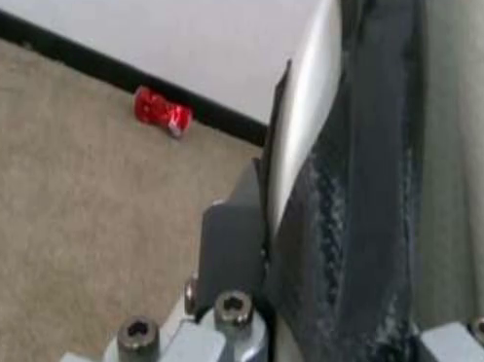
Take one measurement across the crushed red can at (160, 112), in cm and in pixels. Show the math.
Physical size ≈ 13.5 cm
Endpoints: (133, 99), (189, 126)
Apparent size = √((189 − 133)² + (126 − 99)²) = 62 px
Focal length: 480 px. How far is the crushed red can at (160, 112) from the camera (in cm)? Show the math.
Depth = focal length × physical size ÷ apparent size = 480 × 13.5 ÷ 62 = 104.5 cm
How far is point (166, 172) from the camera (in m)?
1.035
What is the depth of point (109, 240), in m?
0.871
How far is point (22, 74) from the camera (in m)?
1.046
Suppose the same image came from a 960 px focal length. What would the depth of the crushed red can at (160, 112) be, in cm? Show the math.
Depth = focal length × physical size ÷ apparent size = 960 × 13.5 ÷ 62 = 209.0 cm
